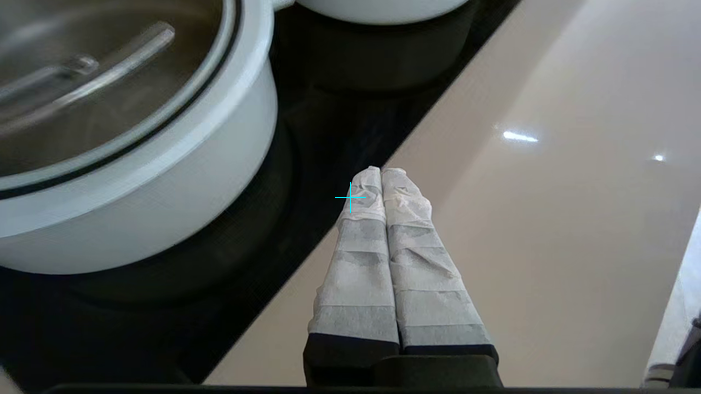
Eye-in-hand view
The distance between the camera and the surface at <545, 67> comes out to 427 mm.
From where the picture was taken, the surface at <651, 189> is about 351 mm away.
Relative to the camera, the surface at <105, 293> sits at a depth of 305 mm.
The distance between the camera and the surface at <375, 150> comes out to 377 mm.
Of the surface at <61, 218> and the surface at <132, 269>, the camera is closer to the surface at <61, 218>.
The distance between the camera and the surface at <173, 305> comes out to 304 mm.
